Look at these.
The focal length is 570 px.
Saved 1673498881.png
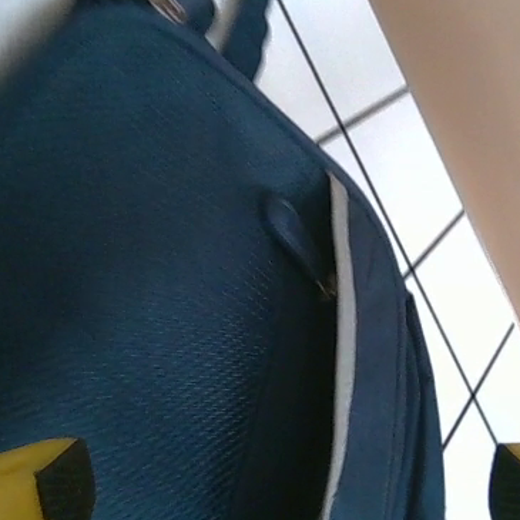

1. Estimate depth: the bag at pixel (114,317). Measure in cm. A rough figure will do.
13
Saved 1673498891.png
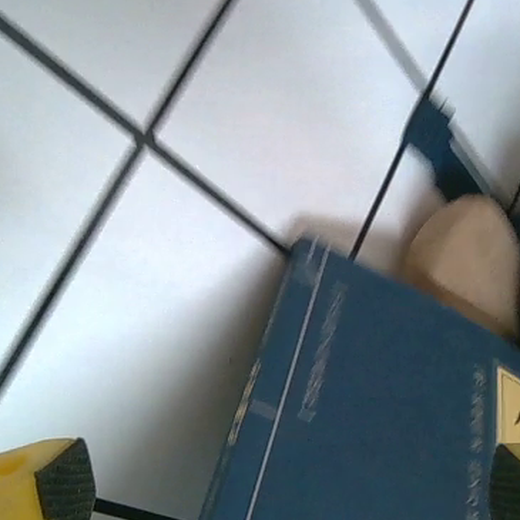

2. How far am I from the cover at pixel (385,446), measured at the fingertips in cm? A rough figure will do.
9
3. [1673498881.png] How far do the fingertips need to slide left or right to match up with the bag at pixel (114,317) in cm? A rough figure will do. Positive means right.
-4
